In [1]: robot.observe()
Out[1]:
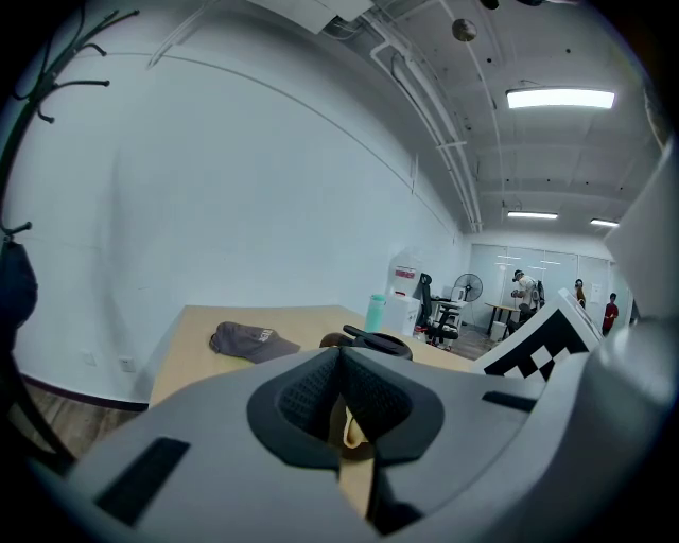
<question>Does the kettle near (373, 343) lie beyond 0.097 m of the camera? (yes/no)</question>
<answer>yes</answer>
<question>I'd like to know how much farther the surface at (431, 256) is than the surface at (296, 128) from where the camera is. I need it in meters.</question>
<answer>1.53 m</answer>
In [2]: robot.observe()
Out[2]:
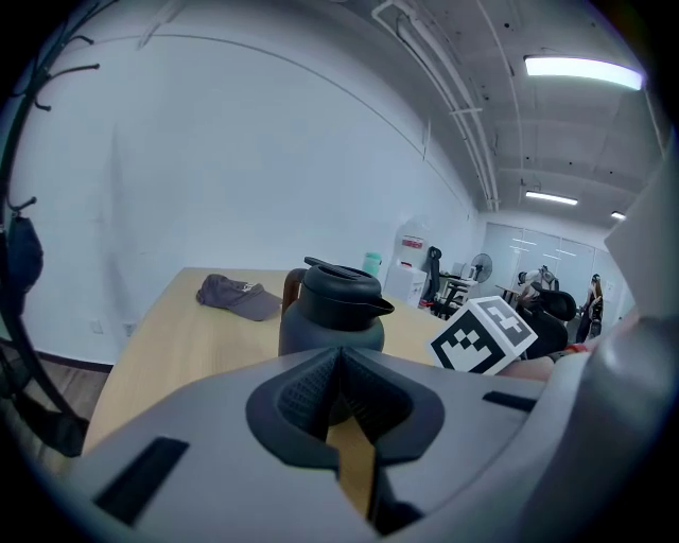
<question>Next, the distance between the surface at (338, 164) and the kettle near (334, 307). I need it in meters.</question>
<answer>1.16 m</answer>
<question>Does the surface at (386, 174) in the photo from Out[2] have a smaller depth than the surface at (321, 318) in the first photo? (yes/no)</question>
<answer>no</answer>
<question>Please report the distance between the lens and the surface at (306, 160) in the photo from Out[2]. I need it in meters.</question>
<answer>0.90 m</answer>
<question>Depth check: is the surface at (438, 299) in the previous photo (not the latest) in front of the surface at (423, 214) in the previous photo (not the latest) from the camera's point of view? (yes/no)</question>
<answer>no</answer>
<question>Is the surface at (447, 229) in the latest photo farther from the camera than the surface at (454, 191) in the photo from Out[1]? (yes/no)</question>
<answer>no</answer>
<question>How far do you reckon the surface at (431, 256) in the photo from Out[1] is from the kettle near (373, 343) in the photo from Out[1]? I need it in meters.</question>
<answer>2.62 m</answer>
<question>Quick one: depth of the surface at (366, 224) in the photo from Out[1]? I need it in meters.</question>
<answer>1.38 m</answer>
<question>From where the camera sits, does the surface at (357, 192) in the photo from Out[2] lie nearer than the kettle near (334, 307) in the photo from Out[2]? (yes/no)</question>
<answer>no</answer>
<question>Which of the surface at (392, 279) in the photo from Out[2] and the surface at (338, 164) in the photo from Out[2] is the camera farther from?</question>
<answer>the surface at (392, 279) in the photo from Out[2]</answer>
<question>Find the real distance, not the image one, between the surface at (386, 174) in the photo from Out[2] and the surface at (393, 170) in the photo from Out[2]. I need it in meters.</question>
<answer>0.10 m</answer>
